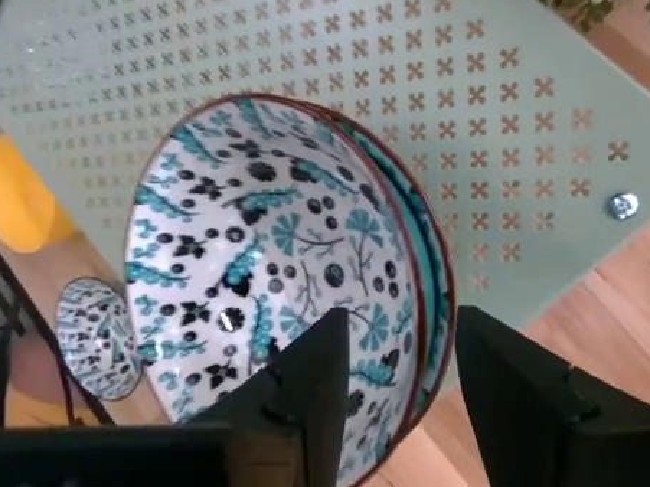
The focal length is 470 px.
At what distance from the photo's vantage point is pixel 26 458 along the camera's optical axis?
38 millimetres

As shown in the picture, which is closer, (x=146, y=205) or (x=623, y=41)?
(x=146, y=205)

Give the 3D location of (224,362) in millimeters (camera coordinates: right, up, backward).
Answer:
(-38, -45, -182)

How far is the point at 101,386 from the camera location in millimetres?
471

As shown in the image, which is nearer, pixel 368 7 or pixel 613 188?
pixel 613 188

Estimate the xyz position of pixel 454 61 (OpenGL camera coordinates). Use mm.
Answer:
(46, 64, -163)

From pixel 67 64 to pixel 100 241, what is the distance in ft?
0.323

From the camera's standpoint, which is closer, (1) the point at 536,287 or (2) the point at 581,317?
(1) the point at 536,287

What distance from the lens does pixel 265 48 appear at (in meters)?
0.203

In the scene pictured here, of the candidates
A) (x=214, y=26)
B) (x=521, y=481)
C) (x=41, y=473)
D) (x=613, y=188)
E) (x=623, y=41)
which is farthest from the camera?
(x=623, y=41)

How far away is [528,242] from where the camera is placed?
0.519ft

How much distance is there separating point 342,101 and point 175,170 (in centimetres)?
6.9

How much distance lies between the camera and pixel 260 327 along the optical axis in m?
0.185

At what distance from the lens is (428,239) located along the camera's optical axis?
0.124 meters

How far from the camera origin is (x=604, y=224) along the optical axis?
145 mm

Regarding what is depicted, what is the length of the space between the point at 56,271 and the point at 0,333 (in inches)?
77.05

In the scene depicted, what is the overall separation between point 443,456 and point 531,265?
24.7 centimetres

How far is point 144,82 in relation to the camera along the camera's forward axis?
0.241 m

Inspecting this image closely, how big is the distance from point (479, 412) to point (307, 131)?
0.302ft

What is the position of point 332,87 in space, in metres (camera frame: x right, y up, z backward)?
(0.003, 0.063, -0.190)

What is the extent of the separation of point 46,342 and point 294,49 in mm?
551

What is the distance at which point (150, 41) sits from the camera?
23.7 cm

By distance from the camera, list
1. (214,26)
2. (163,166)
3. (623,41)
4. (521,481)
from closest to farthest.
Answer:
(521,481), (163,166), (214,26), (623,41)
